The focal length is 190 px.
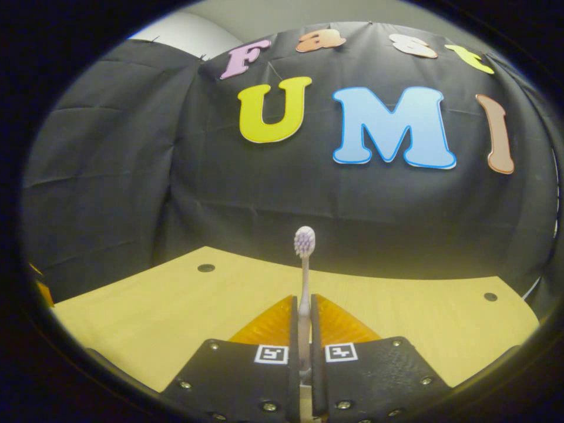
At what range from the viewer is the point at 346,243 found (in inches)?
19.33

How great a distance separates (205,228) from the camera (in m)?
0.783

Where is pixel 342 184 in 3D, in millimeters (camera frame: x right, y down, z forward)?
(157, -82, 486)

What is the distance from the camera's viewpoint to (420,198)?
38.2cm

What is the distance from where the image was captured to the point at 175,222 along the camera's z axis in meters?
0.841

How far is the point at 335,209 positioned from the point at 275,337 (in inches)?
17.90

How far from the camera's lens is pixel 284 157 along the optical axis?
1.857 ft

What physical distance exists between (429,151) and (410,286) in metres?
0.392

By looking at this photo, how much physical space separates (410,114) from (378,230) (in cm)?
36.5

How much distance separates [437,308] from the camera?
262 mm

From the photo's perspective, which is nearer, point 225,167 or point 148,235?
point 225,167

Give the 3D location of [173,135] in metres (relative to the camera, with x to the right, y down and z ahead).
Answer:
(-0.552, -0.448, 0.797)

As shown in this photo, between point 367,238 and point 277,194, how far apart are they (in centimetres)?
30.0

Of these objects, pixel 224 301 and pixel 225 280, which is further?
pixel 225 280

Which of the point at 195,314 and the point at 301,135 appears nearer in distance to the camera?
the point at 195,314

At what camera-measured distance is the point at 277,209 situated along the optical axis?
0.594 metres

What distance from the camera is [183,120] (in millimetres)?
806
